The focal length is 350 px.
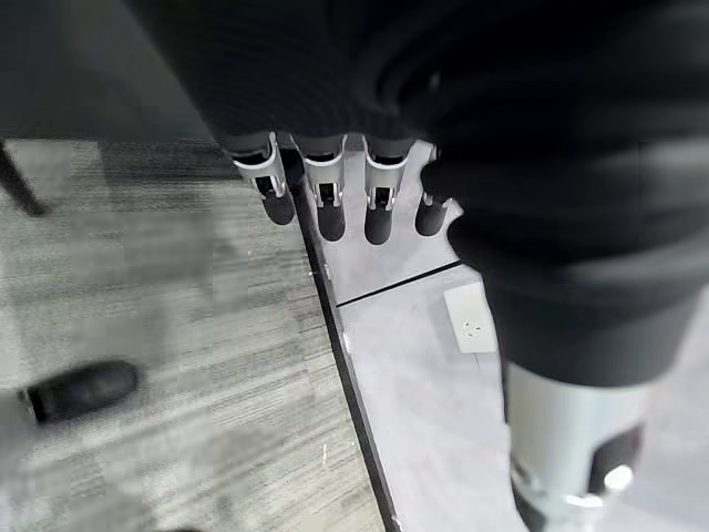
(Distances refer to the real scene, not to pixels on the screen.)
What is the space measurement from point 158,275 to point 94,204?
15.5 centimetres

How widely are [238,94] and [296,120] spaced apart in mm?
13

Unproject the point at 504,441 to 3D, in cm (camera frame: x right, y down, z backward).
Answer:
(18.8, 20.5, -45.9)

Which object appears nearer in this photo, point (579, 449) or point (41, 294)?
point (579, 449)

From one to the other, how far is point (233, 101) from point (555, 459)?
0.111m

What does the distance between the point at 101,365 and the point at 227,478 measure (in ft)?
0.896

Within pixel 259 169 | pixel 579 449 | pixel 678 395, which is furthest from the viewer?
pixel 678 395

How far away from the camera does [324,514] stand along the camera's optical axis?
65.1 centimetres

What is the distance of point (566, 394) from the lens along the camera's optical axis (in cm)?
7.0

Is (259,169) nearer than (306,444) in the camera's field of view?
Yes

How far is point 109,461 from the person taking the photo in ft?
1.699

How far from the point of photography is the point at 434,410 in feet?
1.816

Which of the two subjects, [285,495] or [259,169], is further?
[285,495]

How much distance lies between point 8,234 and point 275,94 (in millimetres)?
686

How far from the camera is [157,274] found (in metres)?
0.607

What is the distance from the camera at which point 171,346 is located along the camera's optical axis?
0.591 metres

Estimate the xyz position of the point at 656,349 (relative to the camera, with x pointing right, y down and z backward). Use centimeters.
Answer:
(5.2, 1.1, -6.2)

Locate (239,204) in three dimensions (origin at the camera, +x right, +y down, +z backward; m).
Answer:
(-0.252, -0.168, -0.714)

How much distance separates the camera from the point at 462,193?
0.064m

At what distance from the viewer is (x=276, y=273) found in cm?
71.5

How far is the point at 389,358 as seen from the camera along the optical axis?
62.7 cm

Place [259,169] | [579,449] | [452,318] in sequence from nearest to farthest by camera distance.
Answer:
1. [579,449]
2. [259,169]
3. [452,318]

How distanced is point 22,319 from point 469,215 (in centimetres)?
68.5
